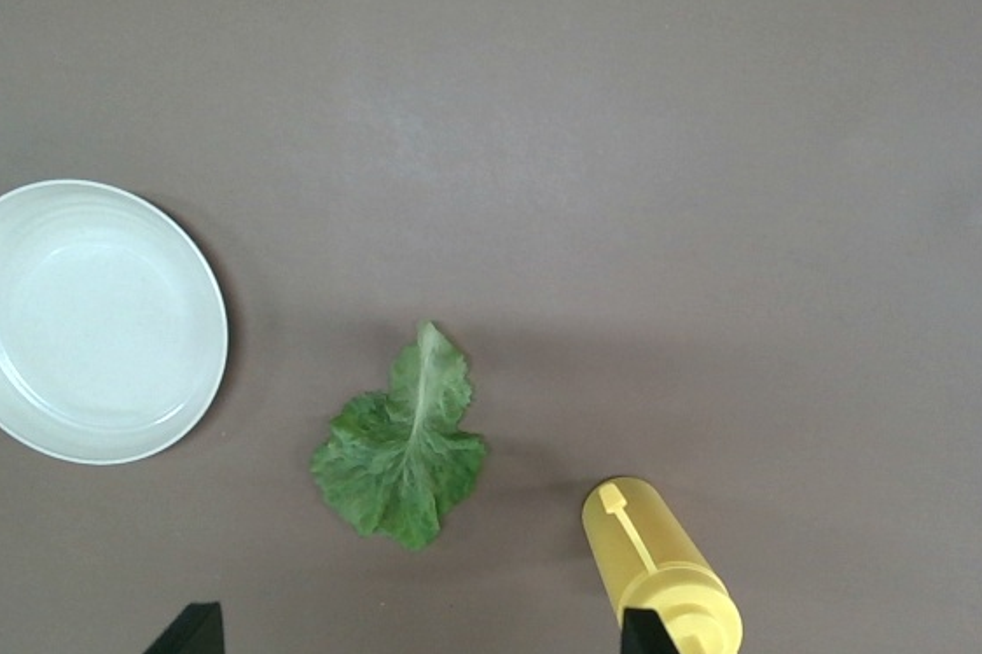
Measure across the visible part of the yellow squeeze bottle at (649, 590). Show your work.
Actual size ≈ 5.9 cm
Edge pixels: (617, 614), (699, 555)
Apparent size = sqrt((699 - 617)^2 + (614 - 555)^2) = 101 px
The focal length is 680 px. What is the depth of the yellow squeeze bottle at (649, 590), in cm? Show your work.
Distance = focal length * actual size / apparent size = 680 * 5.9 / 101 = 39.7 cm
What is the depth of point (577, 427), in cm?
50.4
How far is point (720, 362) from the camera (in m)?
0.493
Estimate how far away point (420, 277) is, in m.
0.481
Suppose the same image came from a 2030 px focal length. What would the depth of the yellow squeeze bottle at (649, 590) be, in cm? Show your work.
Distance = focal length * actual size / apparent size = 2030 * 5.9 / 101 = 118.6 cm
